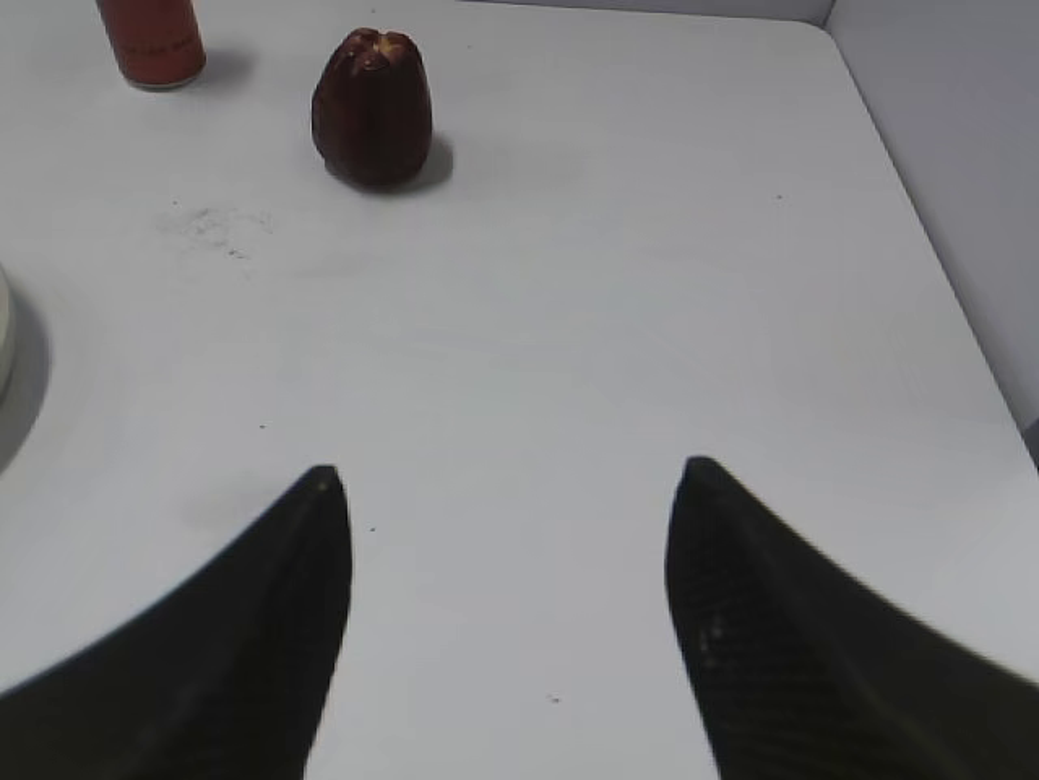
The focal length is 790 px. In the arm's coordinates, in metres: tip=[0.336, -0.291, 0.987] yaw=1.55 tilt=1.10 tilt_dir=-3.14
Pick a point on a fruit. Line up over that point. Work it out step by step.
Fruit: at (375, 109)
Going straight down, the gripper lands: below the picture
Offset right in the picture ≈ -0.079 m
Offset up in the picture ≈ 0.342 m
Picture right, in the arm's axes = (cos(yaw), sin(yaw)) = (cos(1.55), sin(1.55)) = (0.021, 1.000)
Picture up, in the arm's axes = (-sin(yaw), cos(yaw)) = (-1.000, 0.021)
Move = offset right × picture right + offset up × picture up = -0.079 × (0.021, 1.000) + 0.342 × (-1.000, 0.021) = (-0.344, -0.072) m
New position = tip + move = (0.336, -0.291) + (-0.344, -0.072) = (-0.008, -0.363) m
Distance to move = √((-0.344)² + (-0.072)²) = 0.351 m
Lined up before moving (within 0.02 m)? 0.351 ≥ 0.02, so no
